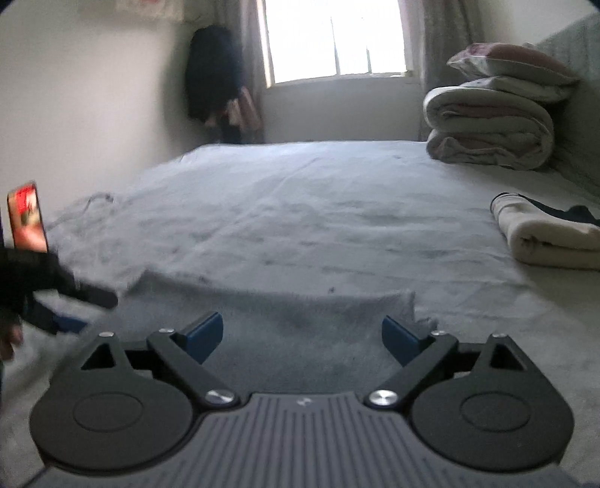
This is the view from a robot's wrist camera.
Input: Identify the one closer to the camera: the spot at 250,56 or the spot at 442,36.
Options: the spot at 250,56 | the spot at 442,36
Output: the spot at 442,36
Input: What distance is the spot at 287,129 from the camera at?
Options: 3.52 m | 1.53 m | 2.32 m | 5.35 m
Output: 2.32 m
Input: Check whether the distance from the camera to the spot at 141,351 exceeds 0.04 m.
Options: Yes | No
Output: Yes
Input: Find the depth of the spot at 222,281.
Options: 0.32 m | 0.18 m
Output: 0.32 m
